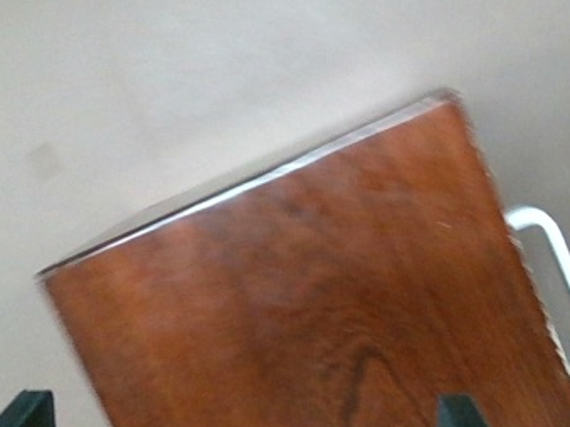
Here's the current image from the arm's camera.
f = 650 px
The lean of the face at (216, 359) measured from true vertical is 90°.
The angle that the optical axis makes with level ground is 80°.
